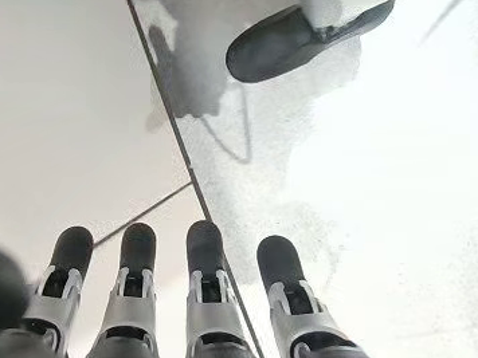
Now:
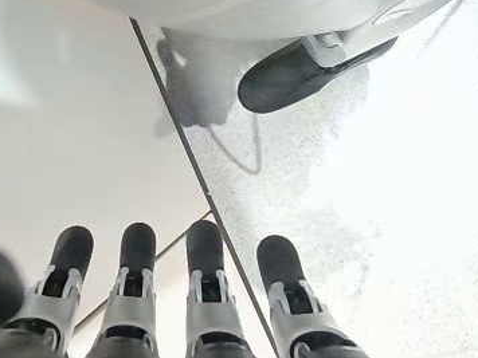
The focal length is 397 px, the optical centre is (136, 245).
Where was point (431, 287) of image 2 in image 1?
[406, 269]
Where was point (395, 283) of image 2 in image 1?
[371, 264]
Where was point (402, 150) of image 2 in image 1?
[388, 129]
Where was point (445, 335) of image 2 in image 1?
[416, 317]
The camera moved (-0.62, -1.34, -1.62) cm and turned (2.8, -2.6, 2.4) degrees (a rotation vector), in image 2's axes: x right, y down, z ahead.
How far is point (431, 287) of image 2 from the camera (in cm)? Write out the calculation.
In image 1: (406, 269)
Lens distortion: small
With the camera's turn undone = (406, 269) rotated by (-2.8, 2.6, -2.4) degrees = (435, 278)
Shift in y = 278 - 287 = -9 px, too small to triangulate
Estimated depth: about 53.0 cm
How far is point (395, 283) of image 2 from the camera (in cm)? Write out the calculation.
In image 1: (371, 264)
Lens distortion: small
With the camera's turn undone = (371, 264) rotated by (-2.8, 2.6, -2.4) degrees = (398, 274)
Shift in y = 274 - 283 = -9 px, too small to triangulate
Estimated depth: about 54.3 cm
